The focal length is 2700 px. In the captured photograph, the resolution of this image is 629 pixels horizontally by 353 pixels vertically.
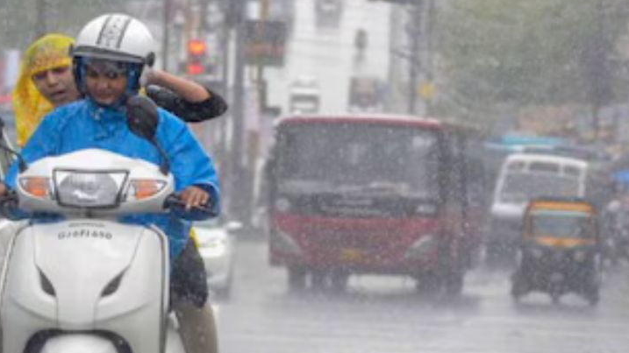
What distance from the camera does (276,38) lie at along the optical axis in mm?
63612

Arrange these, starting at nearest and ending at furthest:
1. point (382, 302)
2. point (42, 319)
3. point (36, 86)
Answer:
1. point (42, 319)
2. point (36, 86)
3. point (382, 302)

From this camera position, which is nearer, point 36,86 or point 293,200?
point 36,86

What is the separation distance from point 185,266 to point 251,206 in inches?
2343

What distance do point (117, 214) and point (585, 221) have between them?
36.8 m

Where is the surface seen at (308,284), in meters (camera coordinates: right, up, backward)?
(-0.10, -1.68, -41.98)

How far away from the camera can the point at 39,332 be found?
8407 millimetres

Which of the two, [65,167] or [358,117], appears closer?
[65,167]

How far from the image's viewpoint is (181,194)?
28.4 feet

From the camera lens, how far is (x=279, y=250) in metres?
37.1

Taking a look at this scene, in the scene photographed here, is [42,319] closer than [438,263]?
Yes

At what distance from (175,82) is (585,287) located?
32245 mm

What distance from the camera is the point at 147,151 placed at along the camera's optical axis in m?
9.06

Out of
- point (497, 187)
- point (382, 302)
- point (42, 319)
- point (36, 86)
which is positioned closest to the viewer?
point (42, 319)

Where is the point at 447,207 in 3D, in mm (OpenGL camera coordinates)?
(1876, -432, -38014)

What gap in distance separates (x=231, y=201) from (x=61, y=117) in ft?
192

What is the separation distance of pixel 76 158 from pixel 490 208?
59.9 meters

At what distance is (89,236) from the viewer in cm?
841

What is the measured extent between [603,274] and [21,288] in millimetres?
49992

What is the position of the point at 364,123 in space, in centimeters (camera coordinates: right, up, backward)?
(71, 74, -3814)

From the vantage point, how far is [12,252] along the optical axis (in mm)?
8584

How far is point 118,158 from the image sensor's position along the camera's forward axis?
857cm

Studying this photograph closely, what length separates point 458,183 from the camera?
39.2 meters
